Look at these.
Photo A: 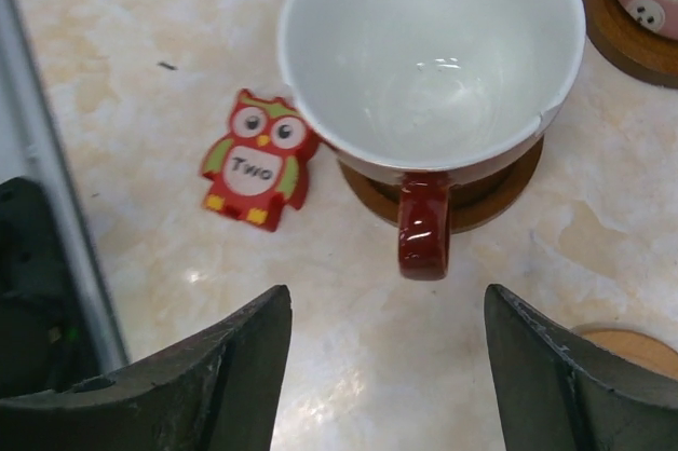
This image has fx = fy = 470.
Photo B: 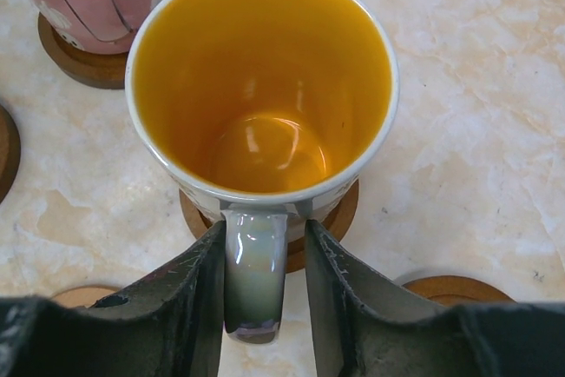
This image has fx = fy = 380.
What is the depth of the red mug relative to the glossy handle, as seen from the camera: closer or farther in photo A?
Farther.
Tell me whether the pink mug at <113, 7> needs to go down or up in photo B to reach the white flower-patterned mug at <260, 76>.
Down.
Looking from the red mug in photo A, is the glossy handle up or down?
Down.
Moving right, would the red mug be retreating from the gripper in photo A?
Yep.
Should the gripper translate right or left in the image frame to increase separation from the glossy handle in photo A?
Left.
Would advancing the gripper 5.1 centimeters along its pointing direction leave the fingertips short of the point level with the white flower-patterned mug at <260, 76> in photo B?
Yep.
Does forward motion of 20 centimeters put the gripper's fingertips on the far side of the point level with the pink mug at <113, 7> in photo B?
Yep.
